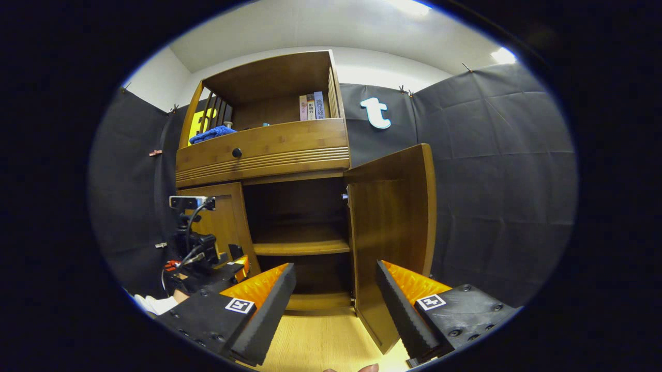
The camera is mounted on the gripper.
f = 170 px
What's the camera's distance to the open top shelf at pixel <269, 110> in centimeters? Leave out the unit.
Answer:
74.3
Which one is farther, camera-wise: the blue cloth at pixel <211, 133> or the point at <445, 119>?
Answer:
point at <445, 119>
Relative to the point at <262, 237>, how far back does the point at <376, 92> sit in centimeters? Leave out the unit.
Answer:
45.5
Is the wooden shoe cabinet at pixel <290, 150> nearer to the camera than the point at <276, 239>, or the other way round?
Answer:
wooden shoe cabinet at pixel <290, 150>
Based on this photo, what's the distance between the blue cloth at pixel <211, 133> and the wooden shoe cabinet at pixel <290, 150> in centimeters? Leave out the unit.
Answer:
30.8
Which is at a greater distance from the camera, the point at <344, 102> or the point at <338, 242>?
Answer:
point at <344, 102>
